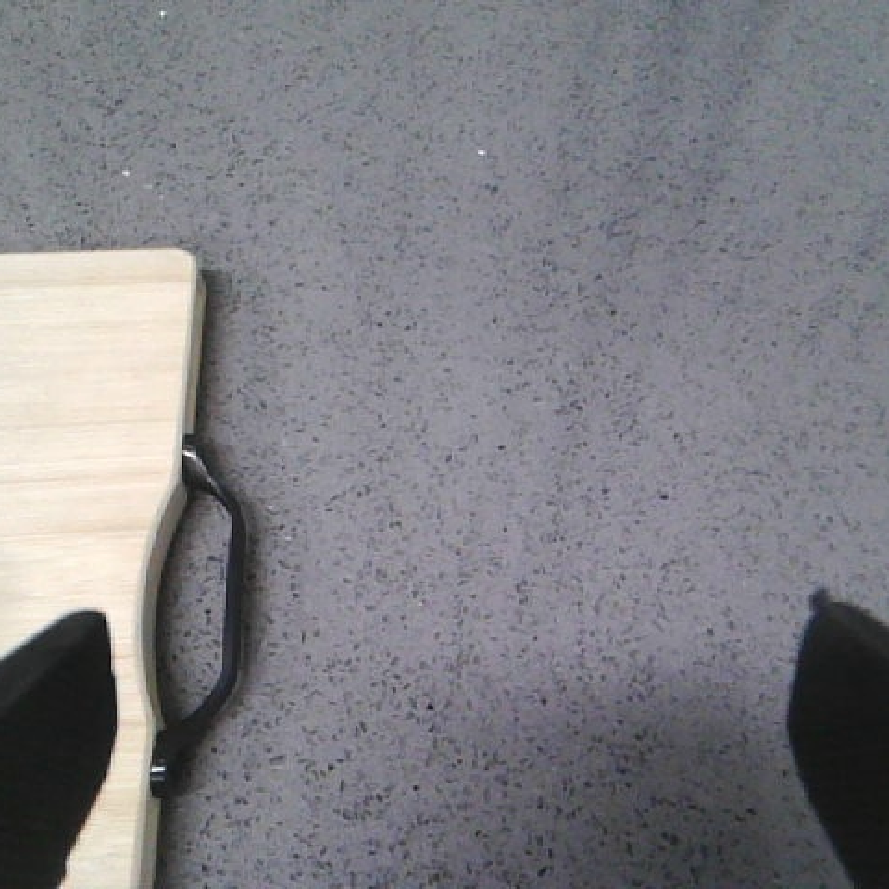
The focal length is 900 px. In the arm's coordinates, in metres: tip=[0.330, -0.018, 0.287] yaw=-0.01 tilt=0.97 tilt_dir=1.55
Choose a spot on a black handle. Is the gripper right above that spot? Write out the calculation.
Black handle: at (176, 739)
Spot straight below the gripper: (473, 883)
Offset right in the picture ≈ -0.082 m
Offset up in the picture ≈ 0.036 m
Picture right, in the arm's axes = (cos(yaw), sin(yaw)) = (cos(-0.01), sin(-0.01)) = (1.000, -0.010)
Picture up, in the arm's axes = (-sin(yaw), cos(yaw)) = (0.010, 1.000)
Move = offset right × picture right + offset up × picture up = -0.082 × (1.000, -0.010) + 0.036 × (0.010, 1.000) = (-0.082, 0.037) m
Goal = tip + move = (0.330, -0.018) + (-0.082, 0.037) = (0.248, 0.019) m
Distance to move = √((-0.082)² + 0.037²) = 0.090 m
Lined up (within 0.02 m)? 0.090 ≥ 0.02, so no
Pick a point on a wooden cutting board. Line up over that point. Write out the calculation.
Wooden cutting board: at (32, 375)
Spot straight below the gripper: (473, 883)
Offset right in the picture ≈ -0.148 m
Offset up in the picture ≈ 0.158 m
Picture right, in the arm's axes = (cos(yaw), sin(yaw)) = (cos(-0.01), sin(-0.01)) = (1.000, -0.010)
Picture up, in the arm's axes = (-sin(yaw), cos(yaw)) = (0.010, 1.000)
Move = offset right × picture right + offset up × picture up = -0.148 × (1.000, -0.010) + 0.158 × (0.010, 1.000) = (-0.146, 0.159) m
Goal = tip + move = (0.330, -0.018) + (-0.146, 0.159) = (0.184, 0.141) m
Distance to move = √((-0.146)² + 0.159²) = 0.216 m
Lined up before the move (within 0.02 m)? 0.216 ≥ 0.02, so no
